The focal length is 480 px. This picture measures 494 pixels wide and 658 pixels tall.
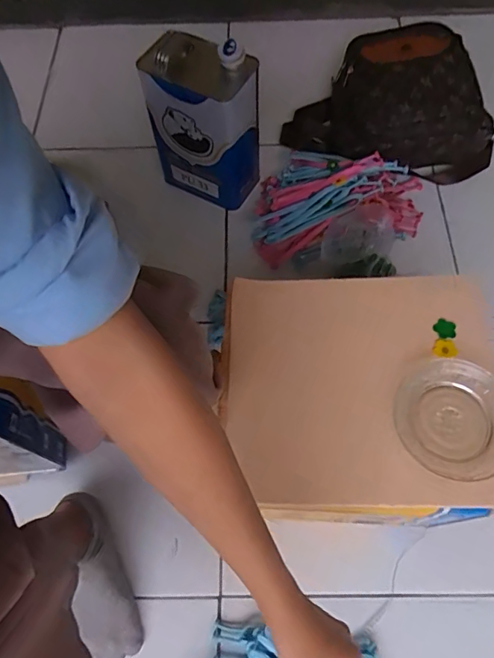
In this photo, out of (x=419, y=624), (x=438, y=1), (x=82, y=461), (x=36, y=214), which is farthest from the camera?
(x=438, y=1)

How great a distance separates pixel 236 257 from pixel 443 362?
17.46 inches

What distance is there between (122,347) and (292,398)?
0.894ft

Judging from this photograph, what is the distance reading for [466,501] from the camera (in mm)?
428

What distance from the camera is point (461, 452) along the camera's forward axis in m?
0.445

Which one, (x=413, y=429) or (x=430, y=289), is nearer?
(x=413, y=429)

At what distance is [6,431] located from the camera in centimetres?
50.8

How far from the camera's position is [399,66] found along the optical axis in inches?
32.12

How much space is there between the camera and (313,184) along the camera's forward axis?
2.592ft

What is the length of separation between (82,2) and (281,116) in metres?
0.536

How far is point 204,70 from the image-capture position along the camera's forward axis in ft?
2.349

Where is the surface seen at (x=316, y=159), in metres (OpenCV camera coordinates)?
(0.119, -0.292, 0.826)

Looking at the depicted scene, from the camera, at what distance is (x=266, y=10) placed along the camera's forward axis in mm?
1046

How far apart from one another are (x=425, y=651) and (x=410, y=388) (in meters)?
0.355

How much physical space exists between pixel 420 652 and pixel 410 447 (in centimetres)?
31.8

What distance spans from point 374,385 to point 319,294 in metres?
0.115

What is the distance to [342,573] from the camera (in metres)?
0.625

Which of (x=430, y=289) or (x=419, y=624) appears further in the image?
(x=419, y=624)

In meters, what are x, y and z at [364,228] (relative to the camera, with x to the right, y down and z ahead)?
(0.194, -0.166, 0.796)

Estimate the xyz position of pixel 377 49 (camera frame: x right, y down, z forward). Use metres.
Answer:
(0.232, -0.494, 0.850)

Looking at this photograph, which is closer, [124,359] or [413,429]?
[124,359]

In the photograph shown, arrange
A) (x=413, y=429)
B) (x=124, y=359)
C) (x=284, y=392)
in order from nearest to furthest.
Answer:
(x=124, y=359)
(x=413, y=429)
(x=284, y=392)

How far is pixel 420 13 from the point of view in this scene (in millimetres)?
1038
